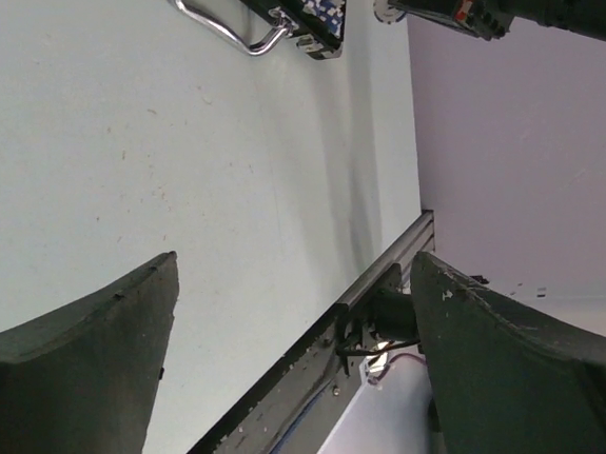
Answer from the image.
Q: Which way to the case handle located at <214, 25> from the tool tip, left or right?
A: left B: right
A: A
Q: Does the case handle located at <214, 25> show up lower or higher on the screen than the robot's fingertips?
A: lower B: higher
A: B
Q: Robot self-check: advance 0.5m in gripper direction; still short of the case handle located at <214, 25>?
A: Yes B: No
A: B
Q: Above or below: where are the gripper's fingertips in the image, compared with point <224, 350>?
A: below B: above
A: B
